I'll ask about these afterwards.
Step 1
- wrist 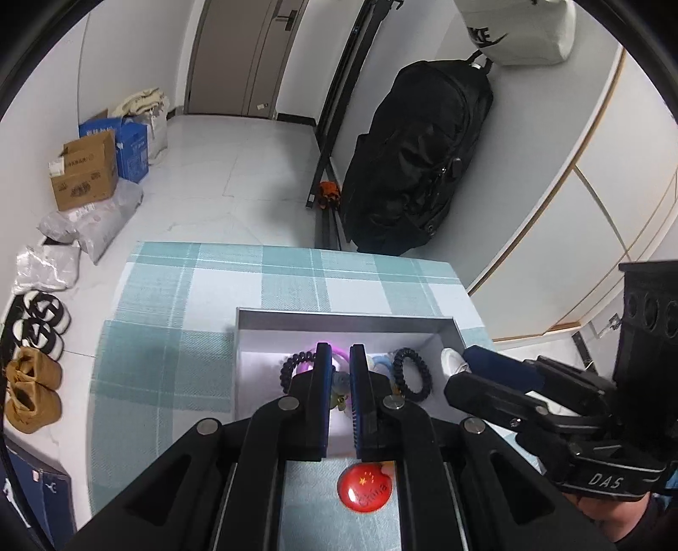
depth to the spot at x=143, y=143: 0.80 m
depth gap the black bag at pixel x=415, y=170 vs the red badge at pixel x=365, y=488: 0.25 m
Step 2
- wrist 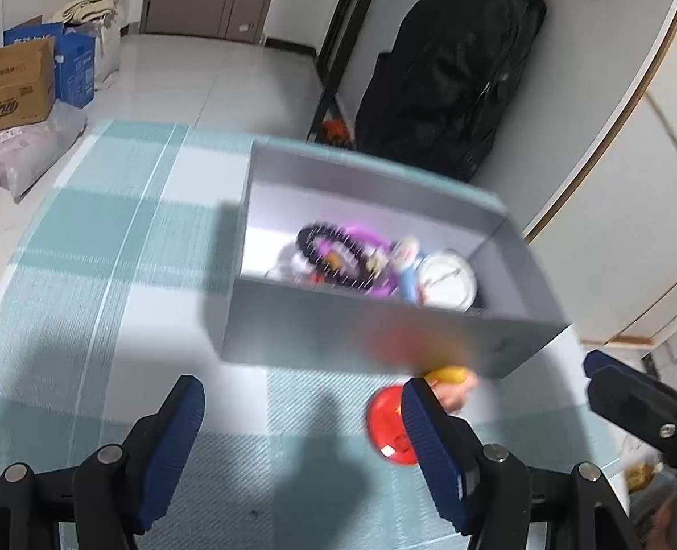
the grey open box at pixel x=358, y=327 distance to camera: 0.14 m
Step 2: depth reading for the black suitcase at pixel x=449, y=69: 0.41 m
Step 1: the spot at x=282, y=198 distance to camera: 1.12 m
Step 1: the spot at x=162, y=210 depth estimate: 0.85 m
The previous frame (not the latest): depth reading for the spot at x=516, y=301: 0.55 m
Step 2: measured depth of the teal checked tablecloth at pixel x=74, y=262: 0.15 m
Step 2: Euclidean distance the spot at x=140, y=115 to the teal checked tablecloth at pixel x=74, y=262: 1.15 m
